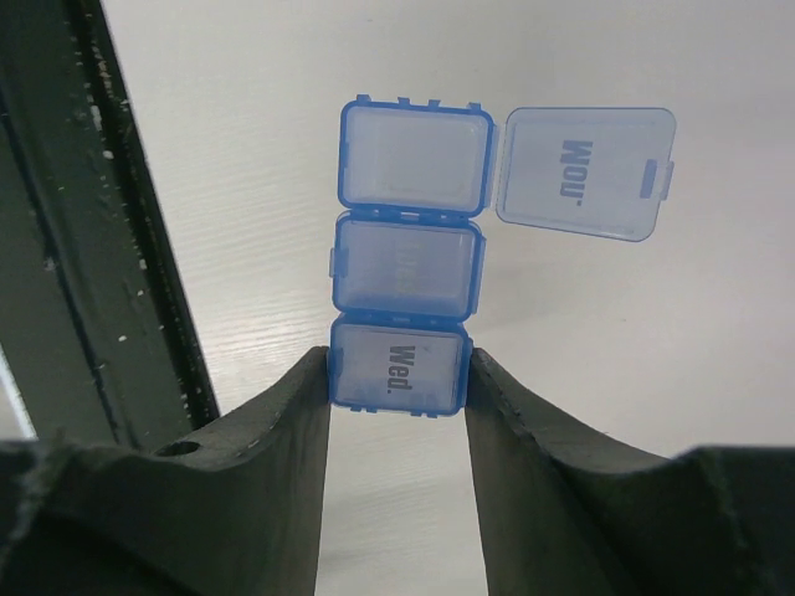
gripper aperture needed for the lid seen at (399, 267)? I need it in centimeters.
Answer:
2.6
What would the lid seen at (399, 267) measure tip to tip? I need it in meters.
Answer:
0.042
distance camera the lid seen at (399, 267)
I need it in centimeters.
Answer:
13.5
